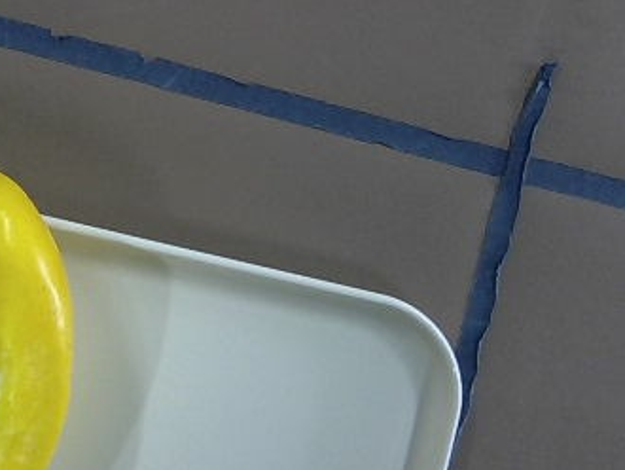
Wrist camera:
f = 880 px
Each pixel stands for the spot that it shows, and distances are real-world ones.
(1) Please compute the straight-line distance between the point at (14, 188) and the point at (319, 182). Answer in a sentence.
Solution: In the real scene, the point at (14, 188) and the point at (319, 182) are separated by 10.4 centimeters, point to point.
(2) Is the point at (319, 182) less than 70 centimeters from the camera?
Solution: Yep
(3) Checking: how far is the point at (381, 260) from my camera right now? Answer in a sentence.
Solution: The estimated depth of the point at (381, 260) from the camera is 31.4 centimeters.
(4) What's the range from the camera to the point at (605, 59)? Answer in a sentence.
Solution: Along the camera's viewing axis, the point at (605, 59) is 32.2 centimeters out.
(5) Can you tell if the point at (339, 150) is closer to the camera than the point at (14, 188)?
Solution: Nope
(6) Give me the depth of the point at (542, 275). Answer in a sentence.
Solution: The camera is separated from the point at (542, 275) by 32.5 centimeters.
(7) What's the distance to the point at (150, 4) from the camera position? Answer in a sentence.
Solution: The distance from the camera to the point at (150, 4) comes out to 29.4 centimeters.
